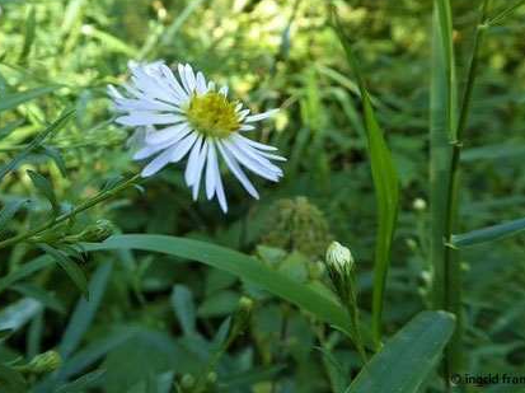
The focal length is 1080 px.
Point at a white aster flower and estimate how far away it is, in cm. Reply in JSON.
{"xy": [193, 127], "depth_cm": 18.0}
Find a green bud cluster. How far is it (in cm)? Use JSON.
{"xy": [296, 228], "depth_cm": 24.7}
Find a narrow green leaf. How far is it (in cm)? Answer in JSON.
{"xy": [379, 185], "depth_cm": 18.9}
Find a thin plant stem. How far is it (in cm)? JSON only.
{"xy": [454, 172], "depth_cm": 20.2}
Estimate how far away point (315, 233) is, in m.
0.25
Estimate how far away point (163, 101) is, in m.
0.18
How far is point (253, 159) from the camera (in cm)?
18.1
